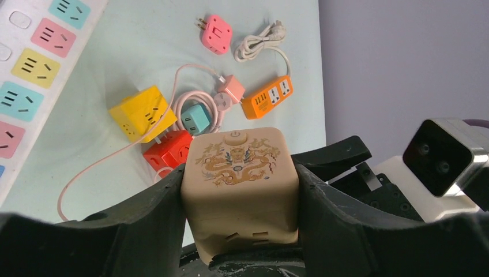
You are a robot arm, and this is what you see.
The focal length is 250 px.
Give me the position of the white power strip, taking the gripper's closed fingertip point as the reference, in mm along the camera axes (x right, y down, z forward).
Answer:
(-226, -148, 131)
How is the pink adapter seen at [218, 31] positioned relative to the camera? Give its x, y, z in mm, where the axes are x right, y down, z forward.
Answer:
(-54, -207, 478)
